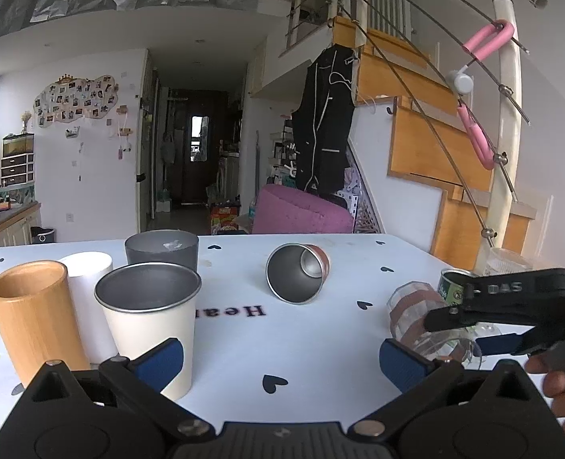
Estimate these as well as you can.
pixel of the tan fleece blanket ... not in frame
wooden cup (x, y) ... 33,320
